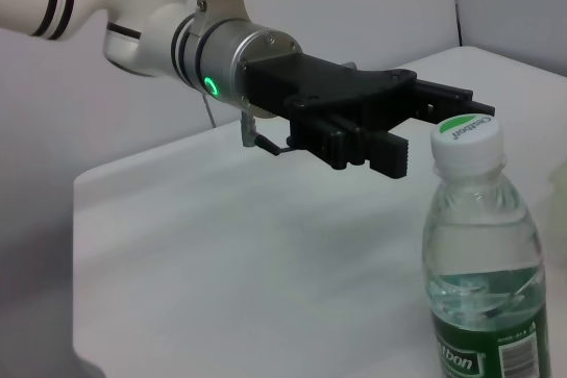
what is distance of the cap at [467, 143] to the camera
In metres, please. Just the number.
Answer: 0.278
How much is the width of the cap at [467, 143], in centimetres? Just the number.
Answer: 3.1
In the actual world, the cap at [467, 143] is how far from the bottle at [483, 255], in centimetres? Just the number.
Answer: 5.8
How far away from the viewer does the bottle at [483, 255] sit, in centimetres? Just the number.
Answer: 30.2
